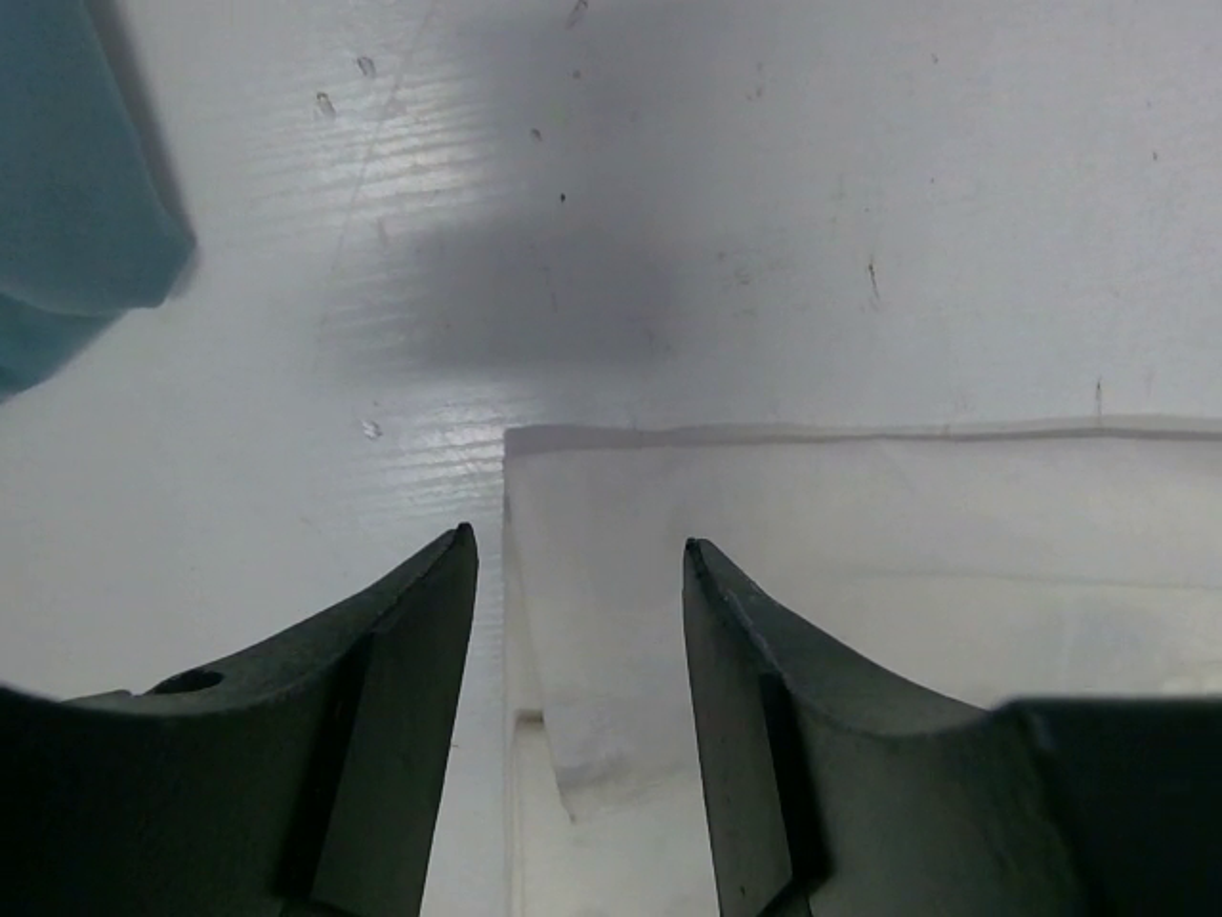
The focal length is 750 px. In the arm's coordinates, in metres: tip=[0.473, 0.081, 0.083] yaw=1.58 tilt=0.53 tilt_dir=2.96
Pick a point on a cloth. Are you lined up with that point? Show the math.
Cloth: at (96, 249)
Going straight down, the gripper lands at: (563, 441)
Gap right in the image ≈ -0.101 m
Gap up in the image ≈ 0.056 m
Image right, in the arm's axes = (cos(yaw), sin(yaw)) = (cos(1.58), sin(1.58)) = (-0.009, 1.000)
Image up, in the arm's axes = (-sin(yaw), cos(yaw)) = (-1.000, -0.009)
Move = gap right × image right + gap up × image up = -0.101 × (-0.009, 1.000) + 0.056 × (-1.000, -0.009) = (-0.055, -0.102) m
Goal = tip + move = (0.473, 0.081) + (-0.055, -0.102) = (0.418, -0.021) m
Distance to move = √((-0.055)² + (-0.102)²) = 0.116 m
Lined up (within 0.02 m)? 0.116 ≥ 0.02, so no
